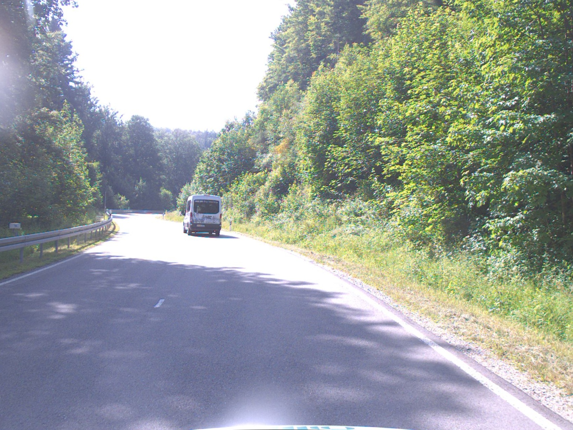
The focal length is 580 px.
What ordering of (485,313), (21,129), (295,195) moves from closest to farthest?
(485,313), (295,195), (21,129)

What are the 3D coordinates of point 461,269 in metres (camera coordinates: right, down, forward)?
(4.07, 1.20, 13.50)

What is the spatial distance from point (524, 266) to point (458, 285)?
1.40m

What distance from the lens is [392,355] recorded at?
6.37 metres

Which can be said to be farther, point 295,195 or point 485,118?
point 295,195

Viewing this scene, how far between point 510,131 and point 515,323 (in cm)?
477

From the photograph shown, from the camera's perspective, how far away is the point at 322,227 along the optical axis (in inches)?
1257

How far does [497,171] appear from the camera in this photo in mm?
15415

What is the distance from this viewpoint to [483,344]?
7113 mm

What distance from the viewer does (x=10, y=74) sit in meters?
26.5

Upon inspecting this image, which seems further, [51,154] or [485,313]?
[51,154]

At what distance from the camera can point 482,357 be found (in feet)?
21.1

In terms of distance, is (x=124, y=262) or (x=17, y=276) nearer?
(x=17, y=276)

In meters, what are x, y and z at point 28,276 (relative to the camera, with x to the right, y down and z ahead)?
(-6.11, 1.39, 13.63)

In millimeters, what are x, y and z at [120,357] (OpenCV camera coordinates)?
(-1761, 1444, 6136)

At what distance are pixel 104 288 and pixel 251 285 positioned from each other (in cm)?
302

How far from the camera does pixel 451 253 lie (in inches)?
603

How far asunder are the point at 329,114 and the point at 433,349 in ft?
107

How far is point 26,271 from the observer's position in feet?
47.6

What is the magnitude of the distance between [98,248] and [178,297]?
14.0 m

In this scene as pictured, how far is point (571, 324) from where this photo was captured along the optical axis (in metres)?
8.46

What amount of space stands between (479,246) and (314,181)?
25.5m

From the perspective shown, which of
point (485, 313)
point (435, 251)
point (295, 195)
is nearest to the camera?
point (485, 313)
